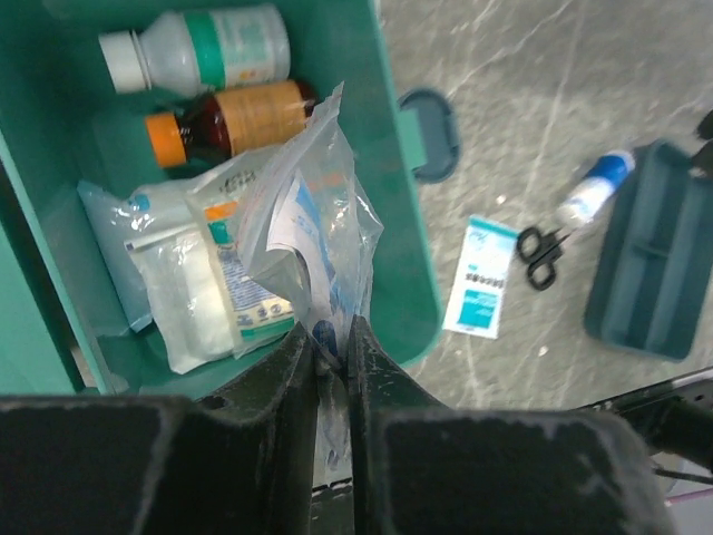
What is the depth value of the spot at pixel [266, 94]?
258 millimeters
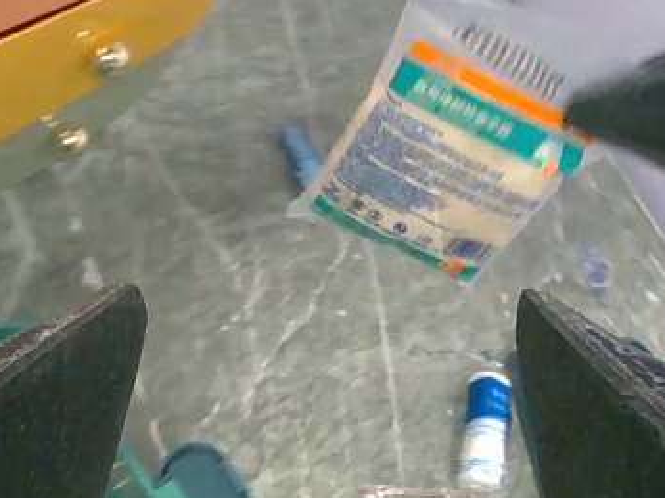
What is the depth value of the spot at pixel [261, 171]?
586 millimeters
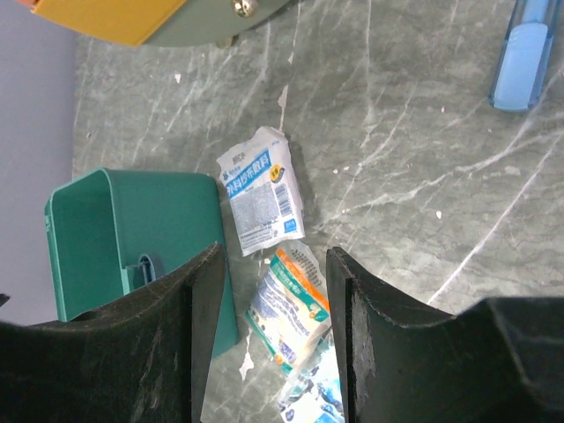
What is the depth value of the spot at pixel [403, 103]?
263 millimeters
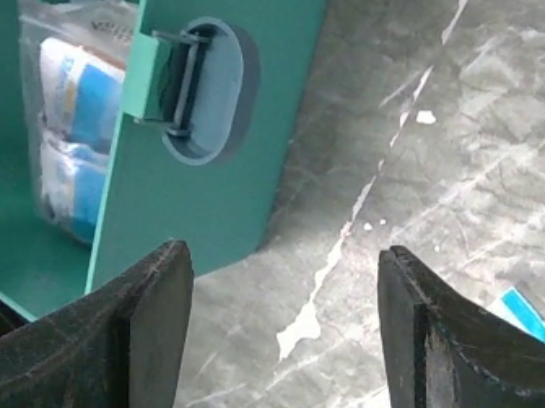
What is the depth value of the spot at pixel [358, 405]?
325 millimeters
